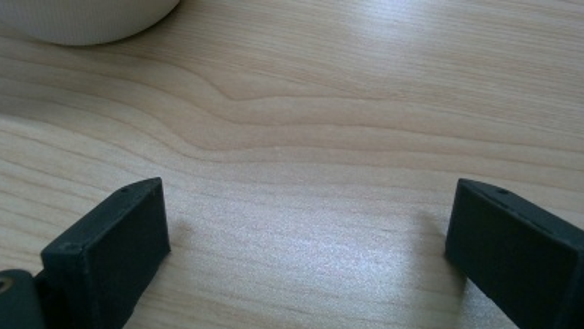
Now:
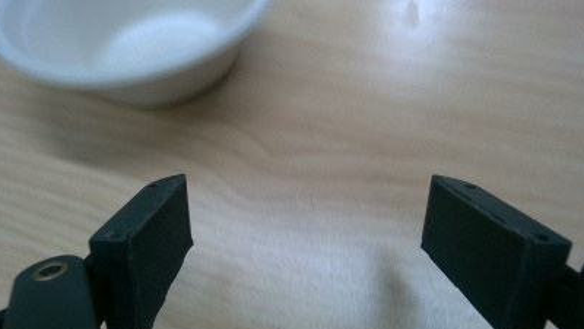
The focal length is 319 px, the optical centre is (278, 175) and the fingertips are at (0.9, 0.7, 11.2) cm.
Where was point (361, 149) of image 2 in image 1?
[331, 91]
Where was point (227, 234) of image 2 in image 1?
[172, 189]
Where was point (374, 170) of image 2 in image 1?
[346, 113]
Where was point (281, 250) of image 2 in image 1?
[238, 206]
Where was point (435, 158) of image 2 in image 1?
[416, 99]
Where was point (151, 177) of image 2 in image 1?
[82, 128]
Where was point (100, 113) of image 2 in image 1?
[20, 55]
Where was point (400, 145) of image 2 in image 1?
[376, 86]
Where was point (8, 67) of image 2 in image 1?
out of view
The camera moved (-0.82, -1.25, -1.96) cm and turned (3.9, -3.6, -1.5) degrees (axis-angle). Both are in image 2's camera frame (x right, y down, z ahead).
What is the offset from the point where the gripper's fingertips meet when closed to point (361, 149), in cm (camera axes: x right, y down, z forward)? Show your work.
In image 1: (331, 91)
Lens distortion: small
Corrected for the turn = (331, 91) rotated by (-3.9, 3.6, 1.5) degrees = (353, 115)
Shift in y = 115 - 149 = -34 px
Pixels from centre = 115 - 175 = -60 px
Depth = (focal length * move down - pixels from centre * move ahead) / shift = (319 * (-1.25) - (-60) * (-1.96)) / (-34) = (-398.75 - 117.6) / (-34) = -516.35 / (-34) = 15.2 cm
Right of the camera = (x - centre x) * depth / focal length = (361 - 278) * 15.2 / 319 = 4.0 cm
Down from the camera = (y - centre y) * depth / focal length = (149 - 175) * 15.2 / 319 = -1.2 cm
Offset = (right, down, depth) - fingertips = (4.0, -1.2, 15.2) - (0.9, 0.7, 11.2) = (3.1, -1.9, 4.0) cm
Is that point where the fingertips would close? no
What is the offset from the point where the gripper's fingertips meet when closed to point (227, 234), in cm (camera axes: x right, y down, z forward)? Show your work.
In image 1: (172, 189)
Lens distortion: small
Corrected for the turn = (172, 189) rotated by (-3.9, 3.6, 1.5) degrees = (193, 208)
Shift in x = 193 - 227 = -34 px
Pixels from centre = 193 - 278 = -85 px
Depth = (focal length * move right - pixels from centre * move ahead) / shift = (319 * (-0.82) - (-85) * (-1.96)) / (-34) = (-261.58 - 166.6) / (-34) = -428.18 / (-34) = 12.6 cm
Right of the camera = (x - centre x) * depth / focal length = (227 - 278) * 12.6 / 319 = -2.0 cm
Down from the camera = (y - centre y) * depth / focal length = (234 - 175) * 12.6 / 319 = 2.3 cm
Offset = (right, down, depth) - fingertips = (-2.0, 2.3, 12.6) - (0.9, 0.7, 11.2) = (-2.9, 1.6, 1.4) cm
Is that point where the fingertips would close? no
